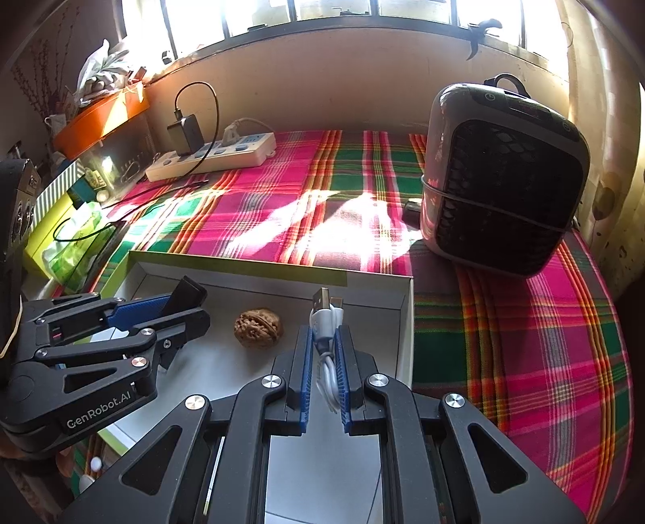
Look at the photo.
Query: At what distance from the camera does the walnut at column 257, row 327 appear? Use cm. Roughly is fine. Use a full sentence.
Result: The range from the camera to the walnut at column 257, row 327 is 14 cm.
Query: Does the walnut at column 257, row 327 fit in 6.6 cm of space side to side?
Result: yes
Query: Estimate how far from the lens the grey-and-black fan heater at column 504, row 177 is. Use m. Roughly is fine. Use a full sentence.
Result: The grey-and-black fan heater at column 504, row 177 has a depth from the camera of 0.11 m.
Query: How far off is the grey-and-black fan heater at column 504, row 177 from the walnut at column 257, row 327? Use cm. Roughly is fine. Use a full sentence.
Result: The grey-and-black fan heater at column 504, row 177 lies at a distance from the walnut at column 257, row 327 of about 17 cm.
